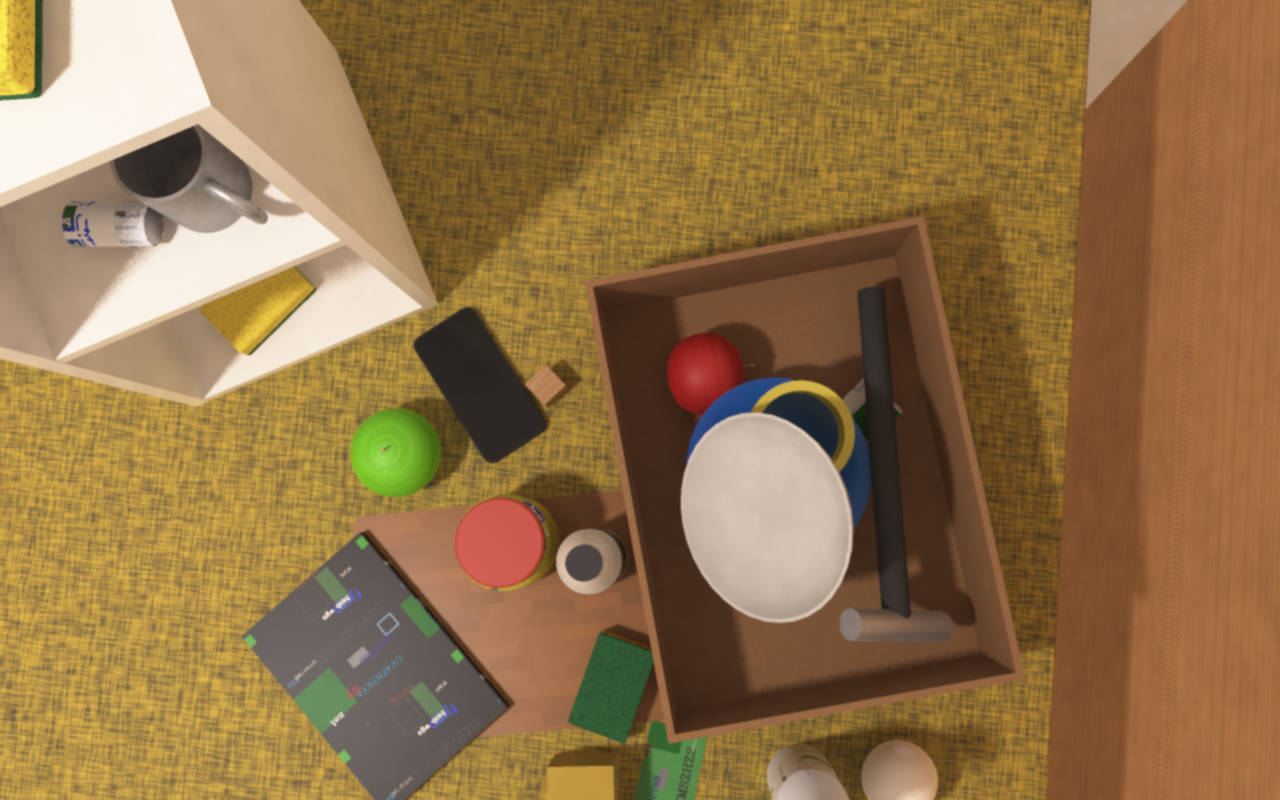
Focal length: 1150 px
What depth does the camera see the phone seen at column 480, row 385 at?
(A) 111 cm
(B) 78 cm
A

What's the length of the vector from the book seen at column 375, row 671 to the phone seen at column 480, row 385?
(A) 29 cm
(B) 91 cm
(C) 51 cm
(D) 16 cm
A

At what distance from the camera does the book seen at column 375, row 671 appear?
(A) 234 cm
(B) 108 cm
B

